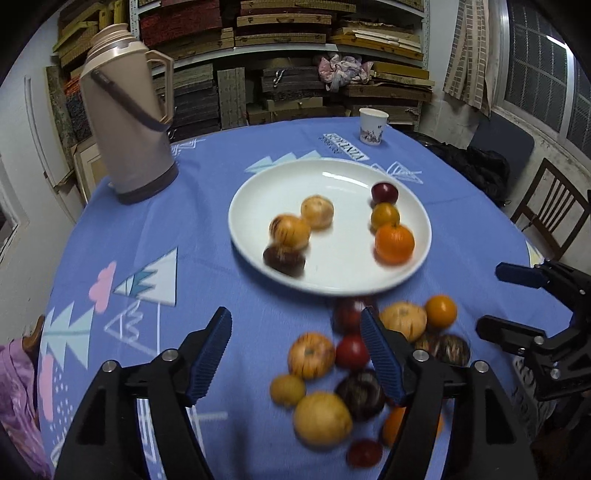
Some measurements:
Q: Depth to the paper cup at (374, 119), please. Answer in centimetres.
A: ~44.4 cm
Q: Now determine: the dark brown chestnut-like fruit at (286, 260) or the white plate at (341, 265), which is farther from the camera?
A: the white plate
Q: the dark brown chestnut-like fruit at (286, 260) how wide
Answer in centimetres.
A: ~2.3 cm
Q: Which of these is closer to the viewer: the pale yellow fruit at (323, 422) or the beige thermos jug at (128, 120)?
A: the pale yellow fruit
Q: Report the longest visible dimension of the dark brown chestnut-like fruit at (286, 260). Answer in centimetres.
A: ~4.1 cm
